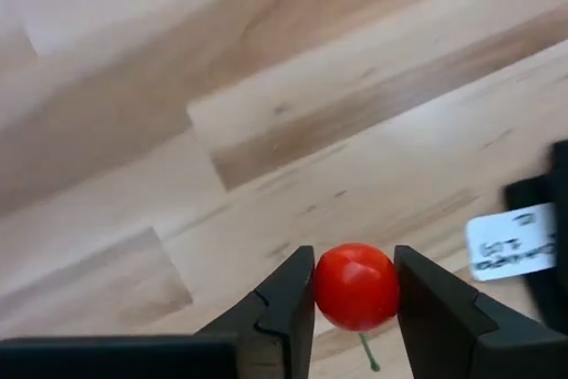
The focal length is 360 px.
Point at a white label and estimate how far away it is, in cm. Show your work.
Pixel: (512, 241)
Edge pixels: (468, 252), (554, 235)
Apparent span = sqrt((554 - 468)**2 + (252 - 235)**2) = 88 px
Physical span ~ 4.5 cm
Depth = focal length * physical span / apparent span = 360 * 4.5 / 88 = 18.4 cm
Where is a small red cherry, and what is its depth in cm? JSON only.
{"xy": [357, 285], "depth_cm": 9.4}
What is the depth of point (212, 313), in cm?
18.8
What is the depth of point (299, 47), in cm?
17.0
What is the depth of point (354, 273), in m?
0.095
